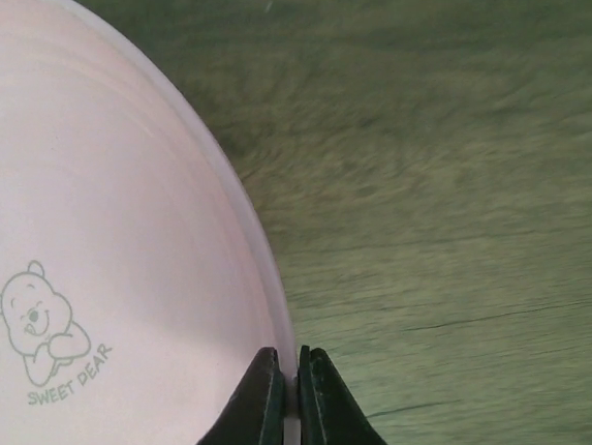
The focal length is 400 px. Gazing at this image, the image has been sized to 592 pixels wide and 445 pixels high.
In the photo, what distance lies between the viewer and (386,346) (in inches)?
8.28

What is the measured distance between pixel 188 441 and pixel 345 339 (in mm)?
105

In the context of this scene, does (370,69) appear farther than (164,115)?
Yes

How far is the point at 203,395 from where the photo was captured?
0.389 feet

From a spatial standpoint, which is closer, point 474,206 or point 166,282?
point 166,282

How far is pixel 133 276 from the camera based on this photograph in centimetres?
11.8

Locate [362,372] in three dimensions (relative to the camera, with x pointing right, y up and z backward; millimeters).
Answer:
(34, -78, -209)

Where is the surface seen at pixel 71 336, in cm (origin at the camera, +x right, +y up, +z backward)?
(-7.2, -3.7, -12.6)

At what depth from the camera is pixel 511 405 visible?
21.9 cm

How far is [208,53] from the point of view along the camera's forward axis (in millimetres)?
197

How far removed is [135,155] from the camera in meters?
0.111

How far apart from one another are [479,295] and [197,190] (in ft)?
0.559

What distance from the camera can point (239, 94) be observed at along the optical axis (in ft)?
0.654

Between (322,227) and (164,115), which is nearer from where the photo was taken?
(164,115)

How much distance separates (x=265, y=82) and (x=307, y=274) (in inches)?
3.88

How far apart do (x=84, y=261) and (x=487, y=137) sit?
0.198 metres

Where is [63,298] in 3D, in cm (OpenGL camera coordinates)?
(-7.4, -2.4, -12.5)

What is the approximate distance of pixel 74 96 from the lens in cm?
10.9

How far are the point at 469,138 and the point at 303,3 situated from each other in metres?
0.110

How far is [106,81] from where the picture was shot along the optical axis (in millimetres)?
105
